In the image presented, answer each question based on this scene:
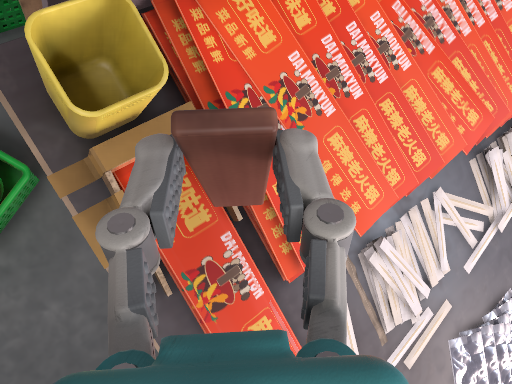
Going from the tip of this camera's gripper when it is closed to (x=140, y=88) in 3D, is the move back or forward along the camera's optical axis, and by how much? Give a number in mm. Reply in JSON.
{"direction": "forward", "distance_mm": 163}

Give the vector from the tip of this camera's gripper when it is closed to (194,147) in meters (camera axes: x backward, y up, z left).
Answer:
(0.002, 0.007, 0.010)

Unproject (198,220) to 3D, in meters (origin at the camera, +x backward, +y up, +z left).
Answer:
(-0.318, -0.023, 0.047)

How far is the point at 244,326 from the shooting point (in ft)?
1.066

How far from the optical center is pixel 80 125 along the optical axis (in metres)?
0.240

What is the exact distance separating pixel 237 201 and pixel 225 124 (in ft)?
0.354

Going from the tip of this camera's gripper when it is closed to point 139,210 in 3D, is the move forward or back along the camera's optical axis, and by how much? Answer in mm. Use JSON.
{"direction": "back", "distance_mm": 22}

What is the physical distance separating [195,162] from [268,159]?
2.5cm

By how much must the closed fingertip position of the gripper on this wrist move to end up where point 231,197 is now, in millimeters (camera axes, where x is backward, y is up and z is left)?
(-80, -9, 4)

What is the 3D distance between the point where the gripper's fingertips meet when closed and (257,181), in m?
0.048

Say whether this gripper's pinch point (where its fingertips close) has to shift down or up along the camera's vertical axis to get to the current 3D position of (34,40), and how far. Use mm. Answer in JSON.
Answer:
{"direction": "up", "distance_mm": 77}

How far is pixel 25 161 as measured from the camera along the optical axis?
92.7 centimetres

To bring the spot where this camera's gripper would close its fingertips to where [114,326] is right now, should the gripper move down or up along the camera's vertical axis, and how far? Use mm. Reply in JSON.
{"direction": "down", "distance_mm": 33}

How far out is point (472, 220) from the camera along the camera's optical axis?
459 millimetres

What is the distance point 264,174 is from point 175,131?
0.180 feet

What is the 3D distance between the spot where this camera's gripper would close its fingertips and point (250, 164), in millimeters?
21

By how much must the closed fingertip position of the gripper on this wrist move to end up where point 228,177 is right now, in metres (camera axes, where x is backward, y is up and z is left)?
(-0.037, 0.000, 0.003)

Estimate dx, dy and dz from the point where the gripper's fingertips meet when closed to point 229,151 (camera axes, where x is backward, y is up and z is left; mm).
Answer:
(-3, 7, 0)

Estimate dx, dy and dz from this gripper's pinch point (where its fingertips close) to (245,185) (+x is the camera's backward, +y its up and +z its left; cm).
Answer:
(-5.4, -0.3, -0.4)

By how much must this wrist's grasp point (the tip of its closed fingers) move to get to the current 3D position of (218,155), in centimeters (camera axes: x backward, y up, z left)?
(-0.7, 0.6, 0.4)
